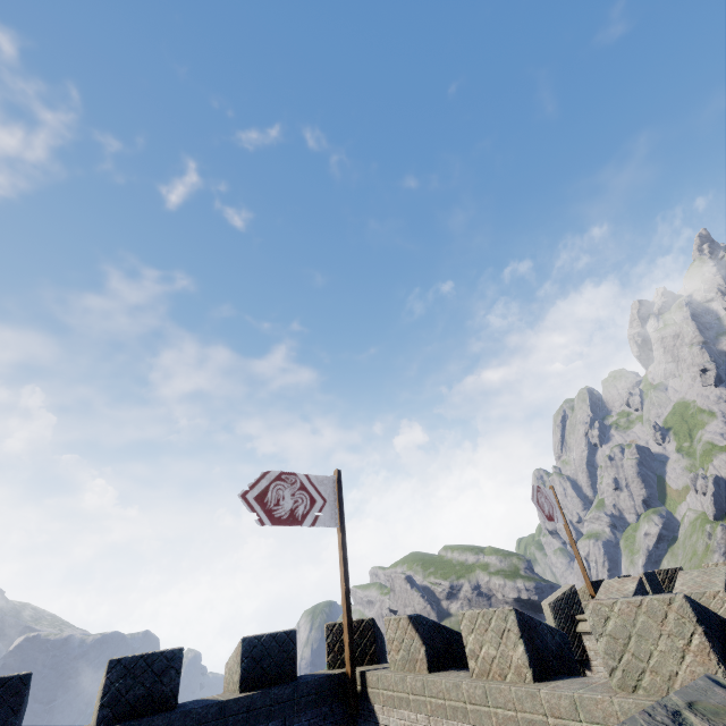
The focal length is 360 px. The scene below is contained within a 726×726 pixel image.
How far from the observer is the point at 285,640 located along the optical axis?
8.73m

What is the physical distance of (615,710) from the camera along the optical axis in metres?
4.45

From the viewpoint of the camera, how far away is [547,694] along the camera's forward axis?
5.11 m

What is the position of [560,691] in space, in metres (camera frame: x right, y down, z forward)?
(2.73, 4.53, 5.01)

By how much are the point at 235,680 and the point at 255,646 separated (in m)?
0.71

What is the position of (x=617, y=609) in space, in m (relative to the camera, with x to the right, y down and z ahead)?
(3.41, 3.31, 4.87)

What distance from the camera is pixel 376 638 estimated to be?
368 inches

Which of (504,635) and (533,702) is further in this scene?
(504,635)

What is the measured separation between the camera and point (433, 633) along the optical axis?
7.72m

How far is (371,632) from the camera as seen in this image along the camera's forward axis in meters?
9.40

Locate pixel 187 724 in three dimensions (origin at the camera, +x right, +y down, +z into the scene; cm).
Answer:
(-336, 693, 696)

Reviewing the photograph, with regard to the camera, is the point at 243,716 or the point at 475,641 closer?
the point at 475,641

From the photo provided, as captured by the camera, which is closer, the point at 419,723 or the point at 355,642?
the point at 419,723

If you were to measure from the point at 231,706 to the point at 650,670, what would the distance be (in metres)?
7.60

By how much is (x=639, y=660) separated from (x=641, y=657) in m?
0.06

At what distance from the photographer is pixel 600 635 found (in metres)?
4.96

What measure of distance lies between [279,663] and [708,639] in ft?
27.0

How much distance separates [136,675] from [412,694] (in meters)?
5.42

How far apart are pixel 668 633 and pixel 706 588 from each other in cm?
964

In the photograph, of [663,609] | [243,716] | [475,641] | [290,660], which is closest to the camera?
[663,609]

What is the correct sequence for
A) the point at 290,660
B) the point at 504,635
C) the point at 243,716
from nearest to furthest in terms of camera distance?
the point at 504,635
the point at 243,716
the point at 290,660

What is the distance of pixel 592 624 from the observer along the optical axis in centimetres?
507

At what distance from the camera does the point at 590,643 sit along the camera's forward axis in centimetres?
1320
